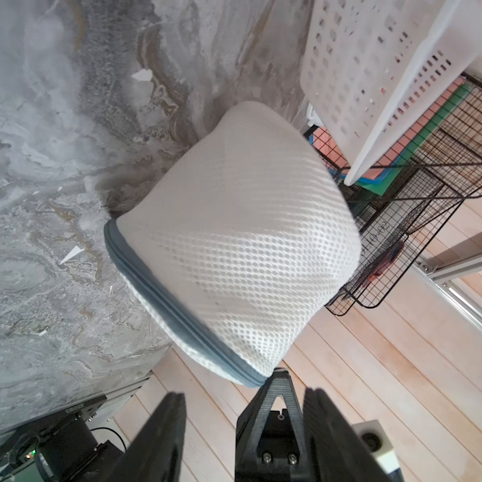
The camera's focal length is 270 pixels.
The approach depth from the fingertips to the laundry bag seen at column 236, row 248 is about 3.0 in.
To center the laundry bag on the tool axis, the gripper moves 0.2 in to the left and 0.7 in up.
